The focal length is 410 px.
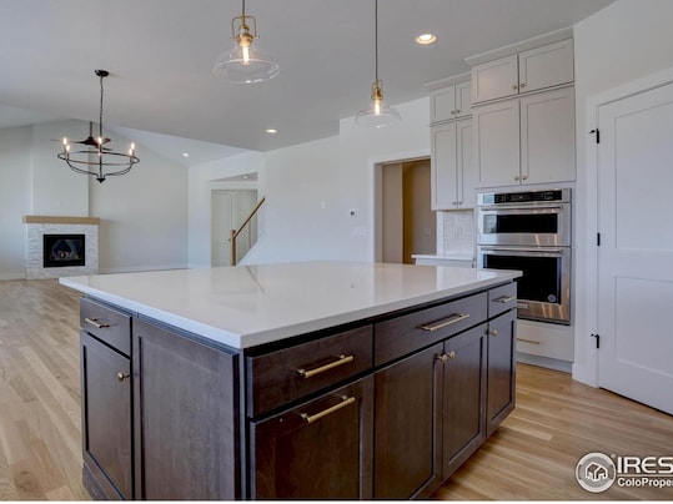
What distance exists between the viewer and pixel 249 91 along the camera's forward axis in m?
4.37

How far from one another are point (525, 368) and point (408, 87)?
2.91 meters

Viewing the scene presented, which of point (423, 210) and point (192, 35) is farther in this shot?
point (423, 210)

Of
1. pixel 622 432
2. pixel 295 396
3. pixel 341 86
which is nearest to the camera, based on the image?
pixel 295 396

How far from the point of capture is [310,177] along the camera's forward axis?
6927mm

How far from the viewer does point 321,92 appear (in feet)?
14.4

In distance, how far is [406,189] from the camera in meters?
6.26

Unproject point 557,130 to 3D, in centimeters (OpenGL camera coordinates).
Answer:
(168, 93, -313)

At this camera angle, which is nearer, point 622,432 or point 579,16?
point 622,432

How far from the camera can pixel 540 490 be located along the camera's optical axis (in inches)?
68.0

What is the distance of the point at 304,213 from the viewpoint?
275 inches

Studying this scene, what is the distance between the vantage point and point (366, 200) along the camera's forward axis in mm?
5226

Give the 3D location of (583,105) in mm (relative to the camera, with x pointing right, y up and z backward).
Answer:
(1777, 1056, -2958)

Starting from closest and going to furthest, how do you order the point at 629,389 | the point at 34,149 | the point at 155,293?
1. the point at 155,293
2. the point at 629,389
3. the point at 34,149

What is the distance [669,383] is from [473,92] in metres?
2.59

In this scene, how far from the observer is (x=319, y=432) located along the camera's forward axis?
107cm

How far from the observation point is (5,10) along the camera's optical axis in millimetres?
2673

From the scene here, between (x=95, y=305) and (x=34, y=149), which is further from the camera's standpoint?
(x=34, y=149)

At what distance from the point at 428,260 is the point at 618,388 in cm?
190

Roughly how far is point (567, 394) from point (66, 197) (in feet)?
34.6

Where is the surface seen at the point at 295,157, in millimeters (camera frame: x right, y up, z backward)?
(-732, 1669, -7193)

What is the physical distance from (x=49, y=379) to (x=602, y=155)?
168 inches

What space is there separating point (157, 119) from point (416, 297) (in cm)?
515
